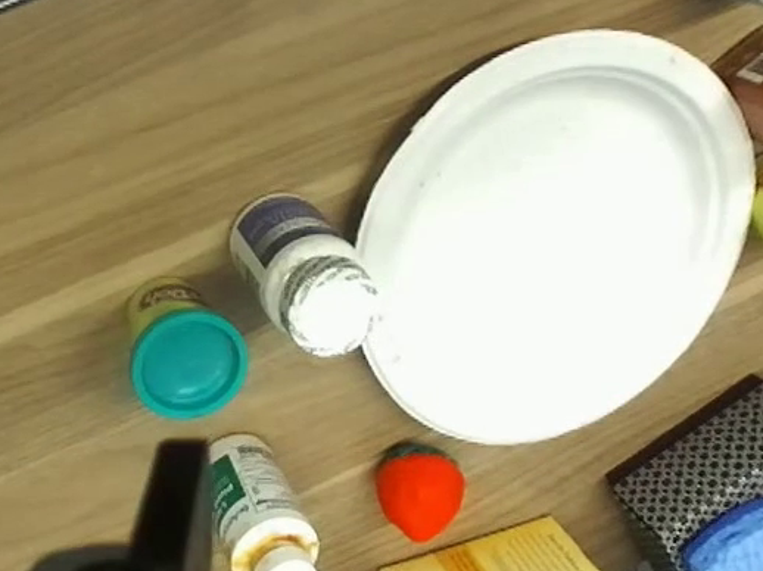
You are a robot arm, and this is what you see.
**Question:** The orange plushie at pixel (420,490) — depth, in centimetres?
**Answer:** Estimated at 54.9 centimetres.

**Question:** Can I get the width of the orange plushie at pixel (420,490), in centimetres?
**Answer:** About 4.8 centimetres, judging by the image.

